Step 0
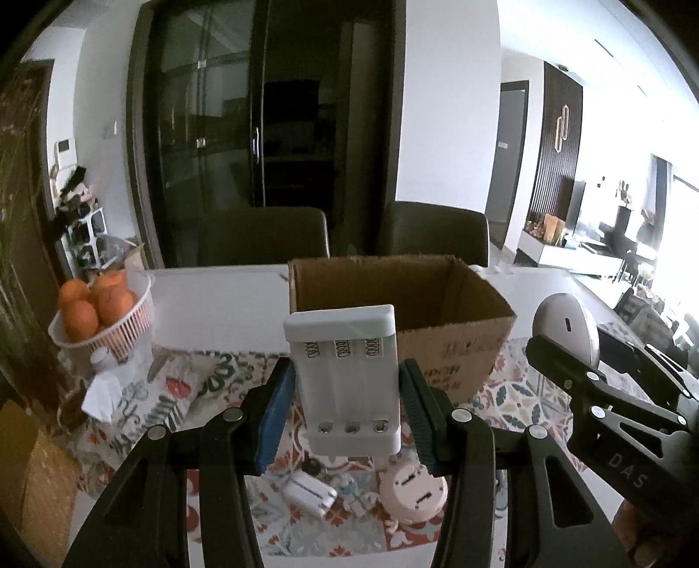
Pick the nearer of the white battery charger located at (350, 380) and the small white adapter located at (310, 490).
I'd say the white battery charger.
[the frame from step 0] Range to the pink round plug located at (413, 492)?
I'd say 20.0 cm.
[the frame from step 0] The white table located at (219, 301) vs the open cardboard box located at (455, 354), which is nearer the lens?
It looks like the open cardboard box is nearer.
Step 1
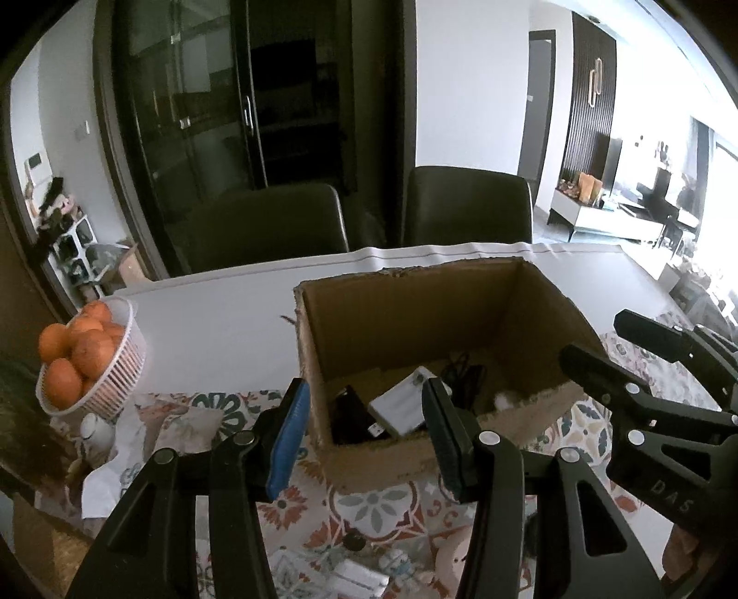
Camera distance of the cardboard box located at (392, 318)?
The cardboard box located at (392, 318) sits about 27.5 cm away.
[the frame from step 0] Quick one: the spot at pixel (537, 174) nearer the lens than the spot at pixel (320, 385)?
no
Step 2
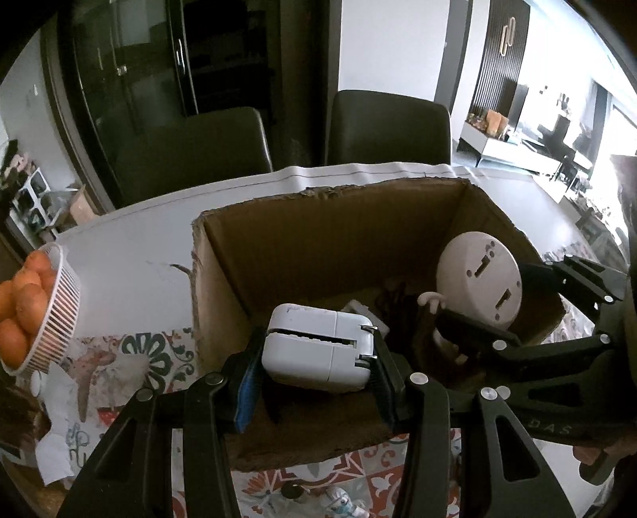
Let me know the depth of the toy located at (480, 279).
The toy located at (480, 279) sits about 11.9 cm away.
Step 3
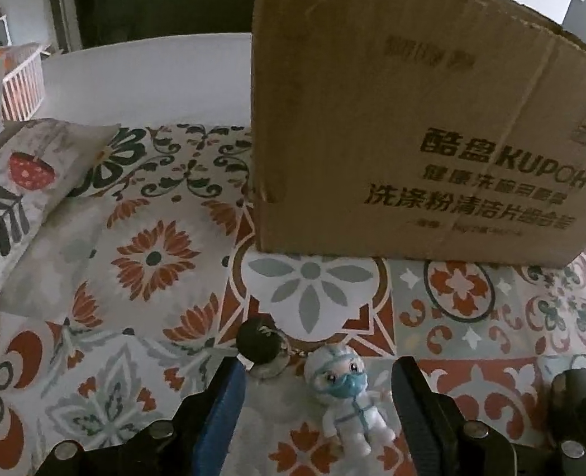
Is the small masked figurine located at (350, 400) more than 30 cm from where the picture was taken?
no
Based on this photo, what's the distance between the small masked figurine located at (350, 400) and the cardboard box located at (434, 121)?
Best guess: 11.5 cm.
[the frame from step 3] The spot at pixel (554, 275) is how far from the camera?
I'd say 20.0 cm.
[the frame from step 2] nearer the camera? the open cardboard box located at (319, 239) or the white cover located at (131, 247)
The open cardboard box, I think.
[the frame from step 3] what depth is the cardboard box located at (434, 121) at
Maybe 12.0 cm.
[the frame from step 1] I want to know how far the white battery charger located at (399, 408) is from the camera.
It's 25.8 cm away.
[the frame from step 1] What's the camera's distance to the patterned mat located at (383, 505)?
It's 23.0 cm away.
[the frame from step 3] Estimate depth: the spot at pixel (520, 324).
Maybe 17.3 cm.
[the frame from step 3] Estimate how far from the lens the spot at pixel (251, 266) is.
Looks like 18.9 cm.
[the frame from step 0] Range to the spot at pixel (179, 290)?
I'd estimate 52.9 cm.
